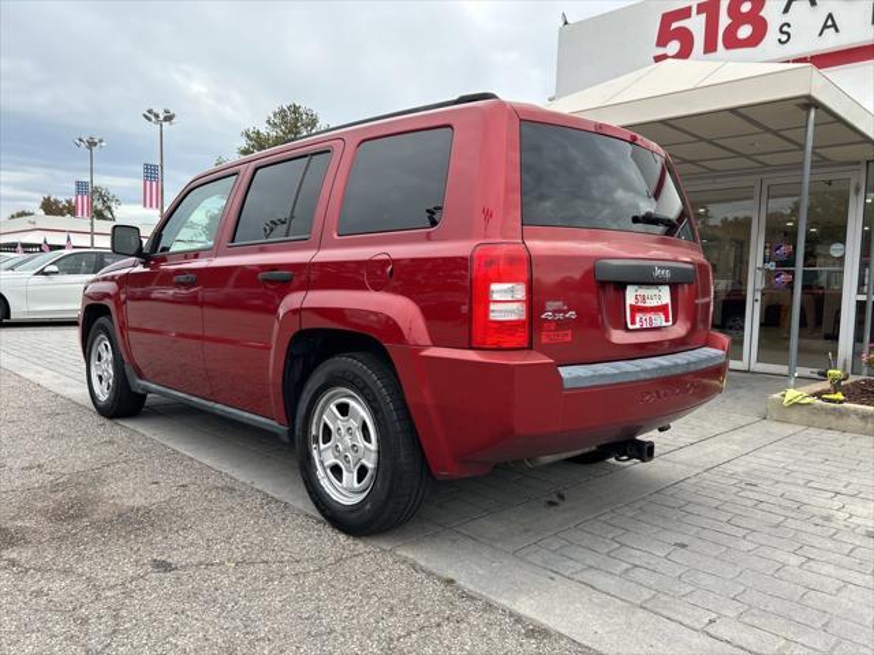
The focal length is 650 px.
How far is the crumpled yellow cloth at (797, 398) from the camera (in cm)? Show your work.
Edge pixels: (782, 402), (814, 397)
Actual size ≈ 29.4 cm
Apparent size = √((814 - 782)² + (402 - 397)²) = 32 px
Depth = focal length × actual size / apparent size = 650 × 29.4 / 32 = 597.2 cm
